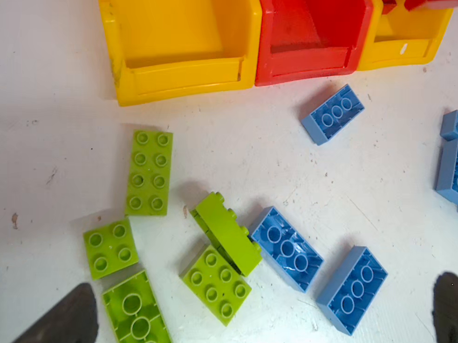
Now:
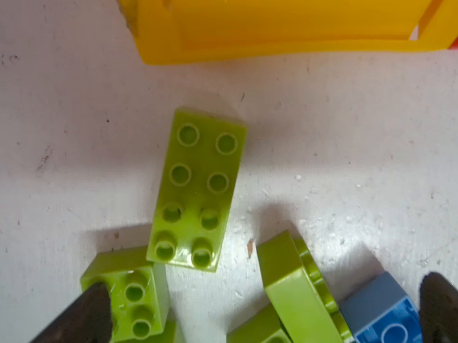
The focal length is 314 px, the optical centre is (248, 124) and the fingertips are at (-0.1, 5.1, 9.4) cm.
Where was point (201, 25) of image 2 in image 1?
[146, 81]
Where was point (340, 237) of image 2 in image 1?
[236, 196]
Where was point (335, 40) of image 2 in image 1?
[205, 85]
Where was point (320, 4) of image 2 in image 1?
[195, 69]
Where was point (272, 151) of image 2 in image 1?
[188, 152]
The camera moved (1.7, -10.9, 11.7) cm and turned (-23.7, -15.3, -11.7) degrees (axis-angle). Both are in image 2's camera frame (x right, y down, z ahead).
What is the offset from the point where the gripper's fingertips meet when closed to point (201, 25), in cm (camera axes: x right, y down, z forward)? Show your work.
Match in image 1: (146, 81)
Lens distortion: small
Corrected for the turn = (146, 81) rotated by (23.7, 15.3, 11.7) degrees = (251, -77)
Shift in y = -77 - 25 = -102 px
Pixels from centre = -77 - 124 = -201 px
Depth = (focal length * move down - pixels from centre * move ahead) / shift = (314 * (-10.9) - (-201) * 11.7) / (-102) = (-3422.6 - (-2351.7)) / (-102) = -1070.9 / (-102) = 10.5 cm
Right of the camera: about -1.6 cm
Down from the camera: about -3.1 cm
Offset = (right, down, depth) - fingertips = (-1.6, -3.1, 10.5) - (-0.1, 5.1, 9.4) = (-1.5, -8.2, 1.1) cm
Is that point where the fingertips would close? no
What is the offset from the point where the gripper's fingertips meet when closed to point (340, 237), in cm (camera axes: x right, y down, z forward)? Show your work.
Match in image 1: (236, 196)
Lens distortion: small
Corrected for the turn = (236, 196) rotated by (23.7, 15.3, 11.7) degrees = (320, 69)
Shift in y = 69 - 237 = -168 px
Pixels from centre = 69 - 124 = -55 px
Depth = (focal length * move down - pixels from centre * move ahead) / shift = (314 * (-10.9) - (-55) * 11.7) / (-168) = (-3422.6 - (-643.5)) / (-168) = -2779.1 / (-168) = 16.5 cm
Right of the camera: about 4.8 cm
Down from the camera: about 5.6 cm
Offset = (right, down, depth) - fingertips = (4.8, 5.6, 16.5) - (-0.1, 5.1, 9.4) = (4.9, 0.5, 7.1) cm
Is that point where the fingertips would close? no
